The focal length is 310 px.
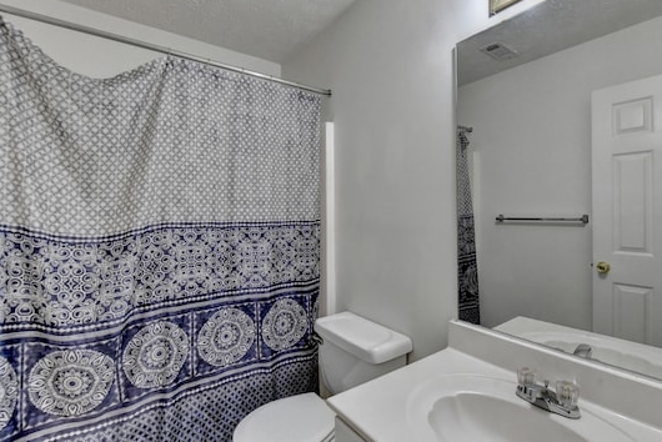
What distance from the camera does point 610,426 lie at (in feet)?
2.21

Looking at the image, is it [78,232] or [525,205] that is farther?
[78,232]

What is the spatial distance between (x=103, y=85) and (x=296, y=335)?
56.2 inches

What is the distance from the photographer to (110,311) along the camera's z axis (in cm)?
133

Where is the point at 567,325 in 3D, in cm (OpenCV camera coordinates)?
(68, 30, 86)

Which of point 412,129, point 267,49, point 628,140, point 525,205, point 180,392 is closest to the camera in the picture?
point 628,140

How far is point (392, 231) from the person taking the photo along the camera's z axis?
1.36 metres

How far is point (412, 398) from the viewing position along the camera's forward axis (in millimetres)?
818

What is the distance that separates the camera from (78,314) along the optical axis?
1.28 metres

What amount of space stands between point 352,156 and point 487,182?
719 mm

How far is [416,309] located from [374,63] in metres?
1.10

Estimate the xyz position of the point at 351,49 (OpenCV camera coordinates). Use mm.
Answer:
(111, -872, 1552)

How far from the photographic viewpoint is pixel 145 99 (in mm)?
1406

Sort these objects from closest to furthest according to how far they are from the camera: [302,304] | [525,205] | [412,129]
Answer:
1. [525,205]
2. [412,129]
3. [302,304]

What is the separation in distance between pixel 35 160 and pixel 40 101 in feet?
0.72

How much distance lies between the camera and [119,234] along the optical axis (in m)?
1.36

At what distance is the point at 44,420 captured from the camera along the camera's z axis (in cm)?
123

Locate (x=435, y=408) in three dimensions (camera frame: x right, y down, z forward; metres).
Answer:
(0.27, 0.48, 0.80)

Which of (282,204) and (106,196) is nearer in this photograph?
(106,196)

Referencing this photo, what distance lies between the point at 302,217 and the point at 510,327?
3.61 feet

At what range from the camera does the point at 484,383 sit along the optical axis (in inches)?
34.7

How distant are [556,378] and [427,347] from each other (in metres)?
0.46

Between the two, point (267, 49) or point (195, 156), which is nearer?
point (195, 156)
